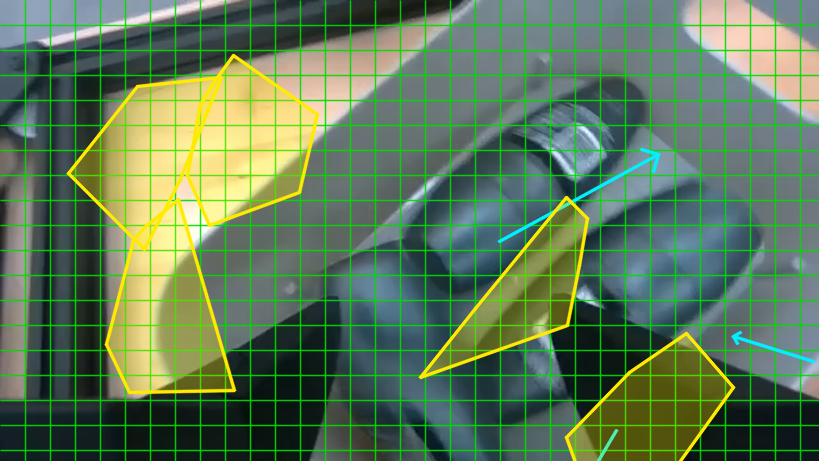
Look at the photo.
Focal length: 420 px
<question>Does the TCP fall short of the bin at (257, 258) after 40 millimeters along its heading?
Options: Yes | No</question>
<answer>No</answer>
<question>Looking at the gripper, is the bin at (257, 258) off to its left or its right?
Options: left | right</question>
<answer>left</answer>
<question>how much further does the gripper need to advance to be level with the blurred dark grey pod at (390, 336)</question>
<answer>12 millimeters</answer>
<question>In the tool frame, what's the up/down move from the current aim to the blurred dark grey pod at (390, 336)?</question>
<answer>down 17 millimeters</answer>
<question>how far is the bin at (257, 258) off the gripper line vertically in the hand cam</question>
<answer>up 6 millimeters</answer>
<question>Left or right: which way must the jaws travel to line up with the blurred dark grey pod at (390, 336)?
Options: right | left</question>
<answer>left</answer>
